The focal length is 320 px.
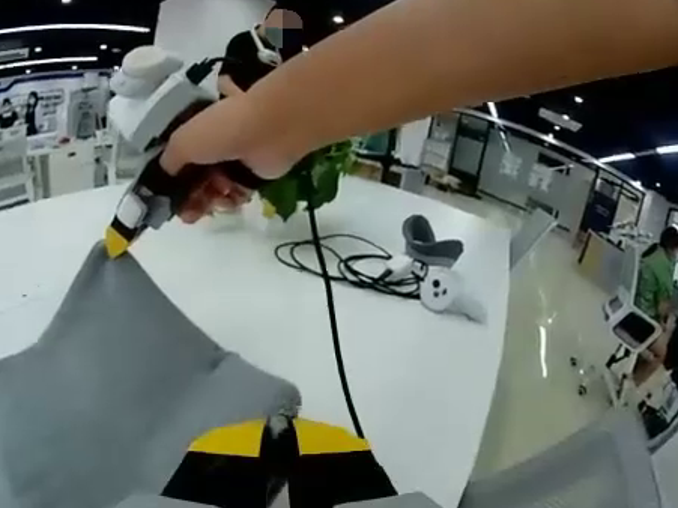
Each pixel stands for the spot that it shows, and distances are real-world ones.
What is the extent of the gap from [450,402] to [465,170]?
6606 mm

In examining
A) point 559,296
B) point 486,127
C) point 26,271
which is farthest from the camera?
point 486,127

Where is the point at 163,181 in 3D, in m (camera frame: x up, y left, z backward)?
(0.061, 0.137, -0.221)

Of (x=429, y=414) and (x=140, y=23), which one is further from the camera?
(x=140, y=23)

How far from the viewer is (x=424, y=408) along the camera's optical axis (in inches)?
12.96

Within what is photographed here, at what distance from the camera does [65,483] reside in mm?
123

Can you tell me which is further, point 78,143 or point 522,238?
point 78,143

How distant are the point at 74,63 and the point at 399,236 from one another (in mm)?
6263

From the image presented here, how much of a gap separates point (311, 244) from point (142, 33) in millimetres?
5587

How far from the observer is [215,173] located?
24.9 centimetres

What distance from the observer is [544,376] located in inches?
71.33

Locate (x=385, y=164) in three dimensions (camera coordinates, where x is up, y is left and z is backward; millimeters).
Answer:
(573, -308, -1985)

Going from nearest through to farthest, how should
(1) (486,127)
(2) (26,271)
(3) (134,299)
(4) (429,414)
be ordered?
(3) (134,299) < (4) (429,414) < (2) (26,271) < (1) (486,127)

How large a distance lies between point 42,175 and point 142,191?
2.642m

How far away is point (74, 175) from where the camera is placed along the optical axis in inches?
74.23

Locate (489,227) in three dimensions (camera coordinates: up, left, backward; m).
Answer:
(0.137, -0.741, -1.438)

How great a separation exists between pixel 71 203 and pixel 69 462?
85.8 cm

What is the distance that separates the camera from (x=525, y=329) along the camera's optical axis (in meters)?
2.346

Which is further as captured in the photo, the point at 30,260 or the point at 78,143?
the point at 78,143

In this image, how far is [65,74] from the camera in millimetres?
3281

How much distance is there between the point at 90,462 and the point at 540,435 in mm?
1992

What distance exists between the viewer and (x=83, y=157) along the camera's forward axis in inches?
75.17

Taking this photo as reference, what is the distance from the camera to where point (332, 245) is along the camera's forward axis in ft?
2.406
